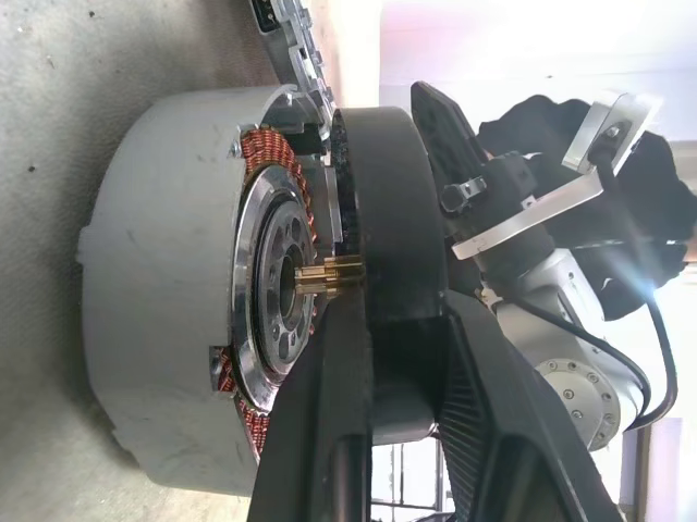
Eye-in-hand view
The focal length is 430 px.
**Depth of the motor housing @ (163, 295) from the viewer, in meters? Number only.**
0.074

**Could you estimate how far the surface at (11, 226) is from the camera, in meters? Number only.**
0.066

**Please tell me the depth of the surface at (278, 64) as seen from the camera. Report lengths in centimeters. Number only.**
15.7

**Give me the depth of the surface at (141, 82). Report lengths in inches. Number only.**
3.8

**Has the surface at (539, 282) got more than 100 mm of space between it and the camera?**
yes

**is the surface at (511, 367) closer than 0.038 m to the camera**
no

